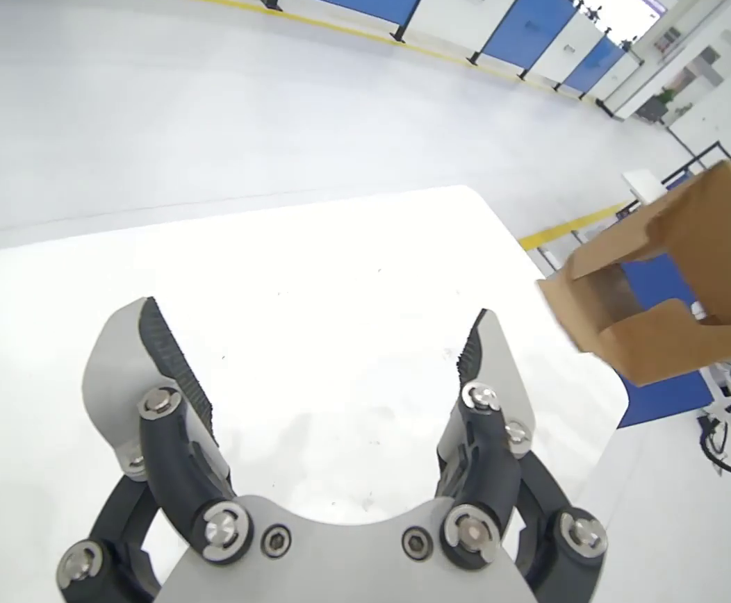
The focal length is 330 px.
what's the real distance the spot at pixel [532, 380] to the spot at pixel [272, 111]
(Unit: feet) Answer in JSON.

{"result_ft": 6.1}

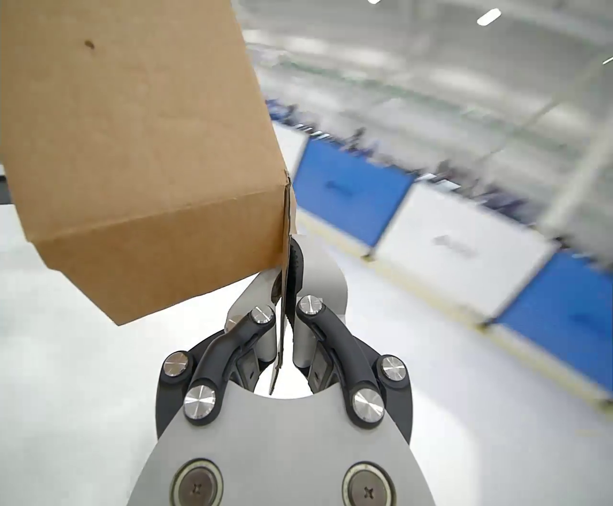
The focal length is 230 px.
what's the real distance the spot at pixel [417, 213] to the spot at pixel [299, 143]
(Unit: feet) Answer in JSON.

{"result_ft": 5.9}

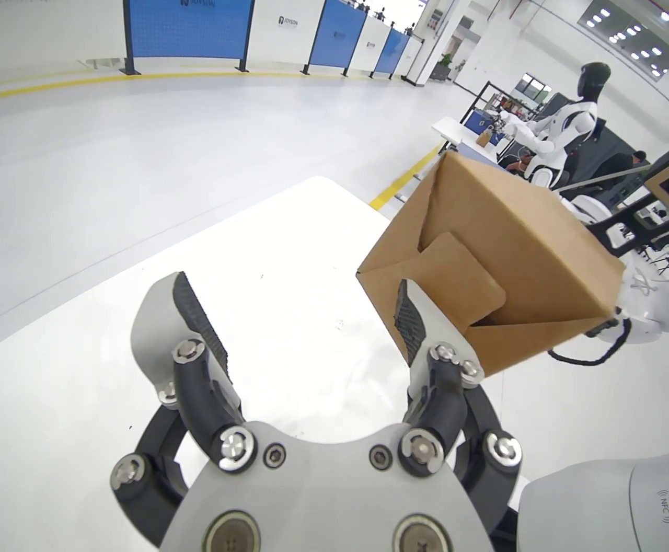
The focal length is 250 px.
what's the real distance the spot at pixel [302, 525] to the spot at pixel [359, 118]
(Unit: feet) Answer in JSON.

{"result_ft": 13.4}

